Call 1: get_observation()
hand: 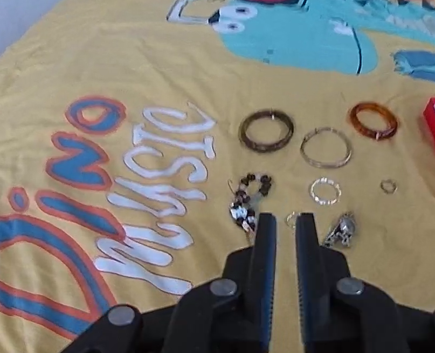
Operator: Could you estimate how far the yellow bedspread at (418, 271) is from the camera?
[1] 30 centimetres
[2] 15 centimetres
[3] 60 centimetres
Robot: 1
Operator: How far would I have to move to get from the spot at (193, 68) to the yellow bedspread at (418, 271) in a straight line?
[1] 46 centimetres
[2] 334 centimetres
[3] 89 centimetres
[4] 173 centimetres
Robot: 1
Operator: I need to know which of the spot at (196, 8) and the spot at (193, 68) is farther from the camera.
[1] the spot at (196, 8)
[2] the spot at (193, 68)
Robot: 1
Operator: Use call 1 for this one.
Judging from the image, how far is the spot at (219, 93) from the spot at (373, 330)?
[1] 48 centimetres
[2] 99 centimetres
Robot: 1
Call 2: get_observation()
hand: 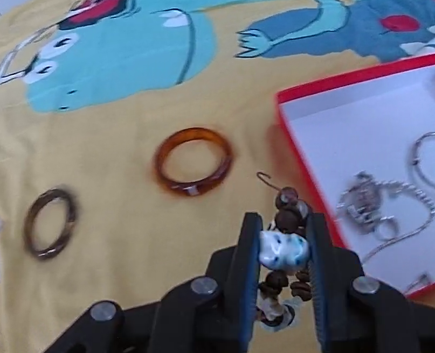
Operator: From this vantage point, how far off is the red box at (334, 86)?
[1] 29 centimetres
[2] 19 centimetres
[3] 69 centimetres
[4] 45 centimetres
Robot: 1
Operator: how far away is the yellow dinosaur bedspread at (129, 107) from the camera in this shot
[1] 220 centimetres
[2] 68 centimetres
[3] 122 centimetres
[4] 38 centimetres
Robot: 4
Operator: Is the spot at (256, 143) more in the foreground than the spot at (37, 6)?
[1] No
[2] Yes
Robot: 2
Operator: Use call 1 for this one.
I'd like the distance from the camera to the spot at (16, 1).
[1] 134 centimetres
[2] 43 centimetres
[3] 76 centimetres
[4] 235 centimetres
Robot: 1
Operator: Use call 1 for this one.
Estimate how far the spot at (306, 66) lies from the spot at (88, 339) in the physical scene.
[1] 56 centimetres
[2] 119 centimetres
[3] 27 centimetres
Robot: 1
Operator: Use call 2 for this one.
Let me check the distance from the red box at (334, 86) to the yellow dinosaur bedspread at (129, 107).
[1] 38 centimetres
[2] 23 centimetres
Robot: 2
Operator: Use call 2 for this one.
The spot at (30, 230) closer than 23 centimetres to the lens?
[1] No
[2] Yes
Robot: 1
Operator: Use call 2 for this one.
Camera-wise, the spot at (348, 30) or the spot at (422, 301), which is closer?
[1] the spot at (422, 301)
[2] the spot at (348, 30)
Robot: 1
